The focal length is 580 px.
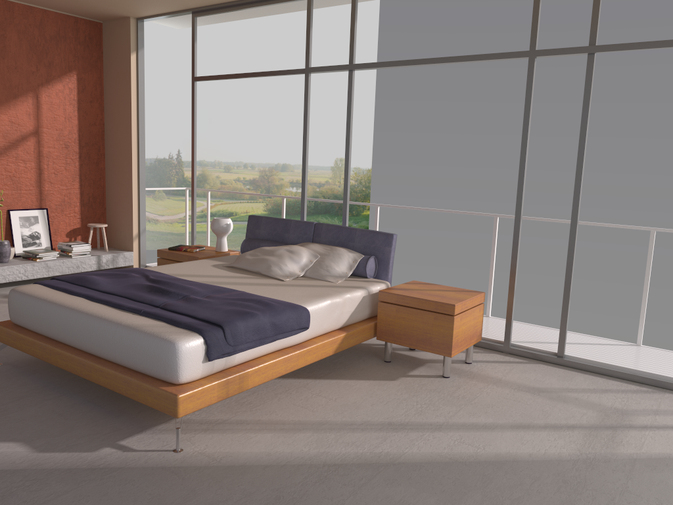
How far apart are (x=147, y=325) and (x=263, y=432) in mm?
884

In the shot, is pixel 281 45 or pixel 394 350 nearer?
pixel 394 350

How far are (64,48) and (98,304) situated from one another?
186 inches

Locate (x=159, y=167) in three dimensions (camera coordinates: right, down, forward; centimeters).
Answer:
(-714, -343, 2350)

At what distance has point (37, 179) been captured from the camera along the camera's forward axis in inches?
275

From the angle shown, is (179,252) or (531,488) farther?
(179,252)

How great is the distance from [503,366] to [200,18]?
5356 millimetres

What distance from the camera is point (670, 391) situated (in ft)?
13.6

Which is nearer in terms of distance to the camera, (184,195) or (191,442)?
(191,442)

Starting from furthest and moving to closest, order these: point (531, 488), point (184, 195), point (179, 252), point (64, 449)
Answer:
point (184, 195) > point (179, 252) > point (64, 449) > point (531, 488)

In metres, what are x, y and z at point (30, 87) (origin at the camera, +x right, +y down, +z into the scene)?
(-3.56, -1.92, 6.78)

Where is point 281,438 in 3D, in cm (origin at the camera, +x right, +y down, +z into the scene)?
(-30, 102, 321)

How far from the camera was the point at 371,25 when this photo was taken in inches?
976

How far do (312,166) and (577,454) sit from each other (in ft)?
74.1

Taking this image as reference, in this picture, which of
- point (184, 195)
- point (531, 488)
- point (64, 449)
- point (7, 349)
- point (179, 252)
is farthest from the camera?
point (184, 195)

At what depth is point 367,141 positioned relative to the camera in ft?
83.8

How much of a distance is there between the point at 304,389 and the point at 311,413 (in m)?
0.37

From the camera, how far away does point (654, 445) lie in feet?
10.8

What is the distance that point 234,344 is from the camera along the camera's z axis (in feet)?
10.8

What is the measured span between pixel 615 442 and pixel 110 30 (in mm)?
7113

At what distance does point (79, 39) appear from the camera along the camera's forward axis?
7184mm

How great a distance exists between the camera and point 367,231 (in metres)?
5.03

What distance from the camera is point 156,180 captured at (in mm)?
23539
